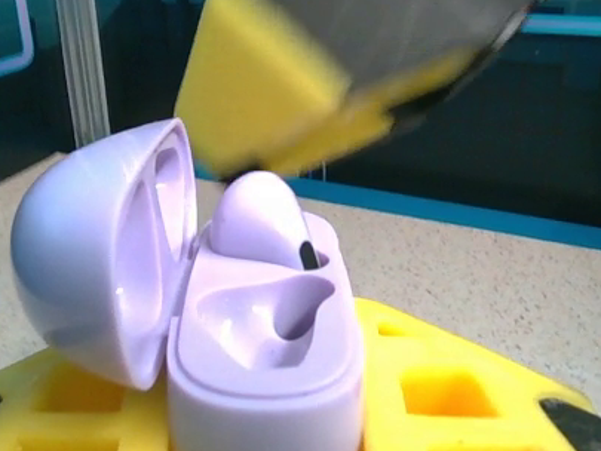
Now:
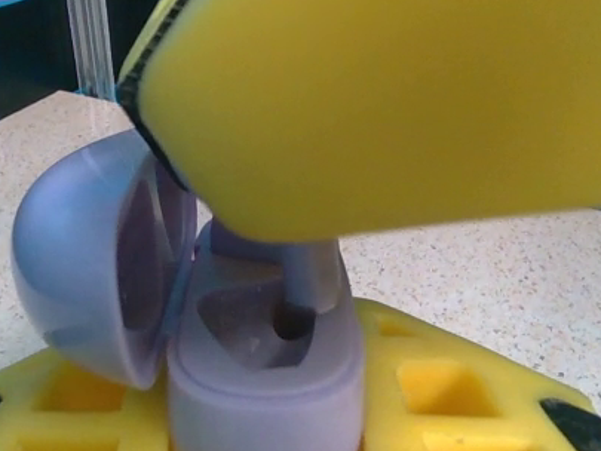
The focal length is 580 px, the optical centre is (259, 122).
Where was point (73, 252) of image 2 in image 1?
moved
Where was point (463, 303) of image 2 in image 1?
hidden
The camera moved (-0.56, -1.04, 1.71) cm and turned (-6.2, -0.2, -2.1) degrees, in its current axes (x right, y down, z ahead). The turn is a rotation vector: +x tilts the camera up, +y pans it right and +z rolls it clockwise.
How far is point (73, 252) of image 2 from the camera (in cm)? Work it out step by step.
Same point in image 1: it moved, so can't triangulate
Estimated depth ≈ 5.4 cm
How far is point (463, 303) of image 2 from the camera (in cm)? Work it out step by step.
Same point in image 1: hidden, so can't triangulate
Estimated depth ≈ 44.2 cm
